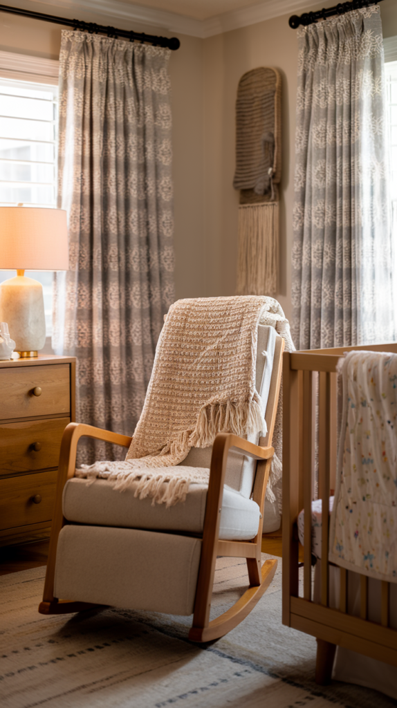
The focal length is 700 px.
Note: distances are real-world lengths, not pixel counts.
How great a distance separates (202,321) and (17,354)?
840 millimetres

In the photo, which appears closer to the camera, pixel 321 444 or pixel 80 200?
pixel 321 444

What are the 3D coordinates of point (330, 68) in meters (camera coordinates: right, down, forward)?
(0.57, -1.24, 3.03)

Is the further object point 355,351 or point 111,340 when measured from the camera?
point 111,340

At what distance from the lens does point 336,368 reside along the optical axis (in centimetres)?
168

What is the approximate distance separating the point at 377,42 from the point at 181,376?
5.29ft

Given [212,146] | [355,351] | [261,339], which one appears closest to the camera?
[355,351]

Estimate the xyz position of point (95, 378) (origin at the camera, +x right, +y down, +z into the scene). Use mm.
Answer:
(-491, 117, 3314)

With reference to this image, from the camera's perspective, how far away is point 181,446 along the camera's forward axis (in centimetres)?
238

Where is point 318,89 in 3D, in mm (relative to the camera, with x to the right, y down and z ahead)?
(529, -1166, 3078)

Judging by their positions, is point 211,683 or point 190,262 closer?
point 211,683

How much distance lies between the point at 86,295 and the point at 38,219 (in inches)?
24.7

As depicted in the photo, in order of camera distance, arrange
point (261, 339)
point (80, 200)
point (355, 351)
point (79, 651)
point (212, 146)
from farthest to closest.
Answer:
1. point (212, 146)
2. point (80, 200)
3. point (261, 339)
4. point (79, 651)
5. point (355, 351)

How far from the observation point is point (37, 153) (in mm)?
3301

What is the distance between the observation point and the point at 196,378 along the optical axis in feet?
8.07

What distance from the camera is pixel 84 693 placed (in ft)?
5.67

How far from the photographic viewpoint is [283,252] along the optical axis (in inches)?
137

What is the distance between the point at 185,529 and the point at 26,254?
135 cm

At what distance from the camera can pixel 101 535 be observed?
1.99 m

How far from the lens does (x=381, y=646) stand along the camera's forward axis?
1.60 meters

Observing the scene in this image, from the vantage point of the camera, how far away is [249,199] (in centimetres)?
361

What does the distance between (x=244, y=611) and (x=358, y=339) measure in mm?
1311

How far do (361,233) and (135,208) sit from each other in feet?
3.69
